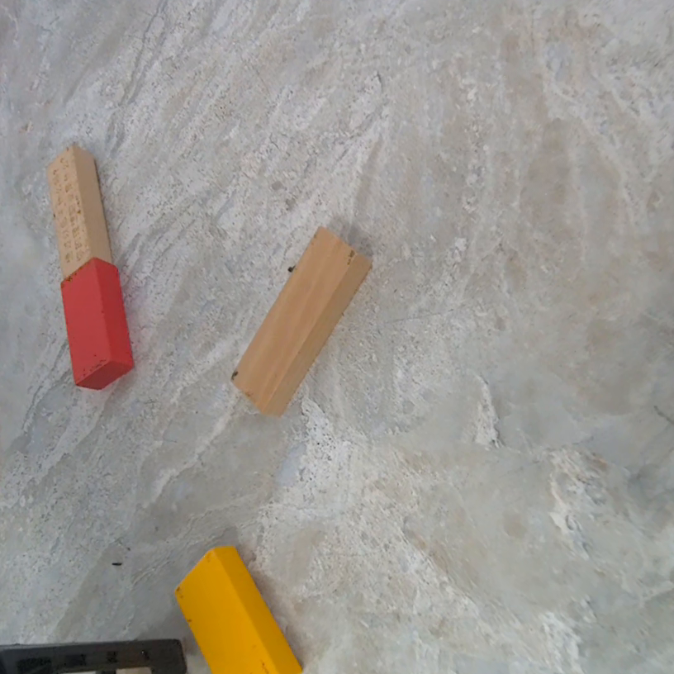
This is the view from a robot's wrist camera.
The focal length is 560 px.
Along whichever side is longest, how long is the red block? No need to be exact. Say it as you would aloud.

six centimetres

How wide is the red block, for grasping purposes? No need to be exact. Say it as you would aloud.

three centimetres

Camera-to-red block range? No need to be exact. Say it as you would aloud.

thirty centimetres

